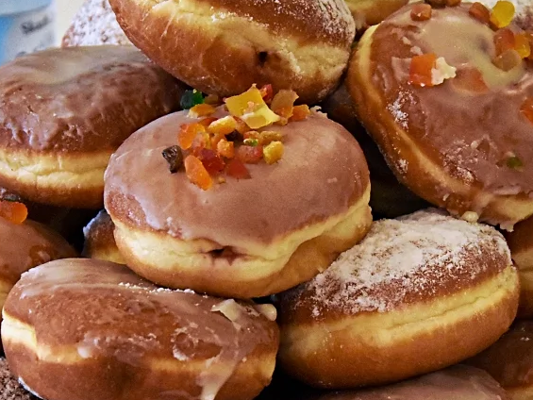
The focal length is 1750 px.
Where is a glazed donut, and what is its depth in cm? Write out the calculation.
Pixel: (134, 341)
Edge pixels: (3, 322), (273, 362)
Apparent size = √((273 − 3)² + (362 − 322)²) = 273 px
True size ≈ 9.2 cm
Distance = focal length × true size ÷ apparent size = 1750 × 9.2 ÷ 273 = 59.0 cm
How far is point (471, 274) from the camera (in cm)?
62.6
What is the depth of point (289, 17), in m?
0.643
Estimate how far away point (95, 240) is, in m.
0.661
